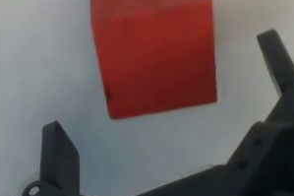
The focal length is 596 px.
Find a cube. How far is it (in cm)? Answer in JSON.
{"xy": [153, 32], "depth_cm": 23.9}
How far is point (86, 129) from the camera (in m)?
0.332
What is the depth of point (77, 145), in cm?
33.9
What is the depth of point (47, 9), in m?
0.289
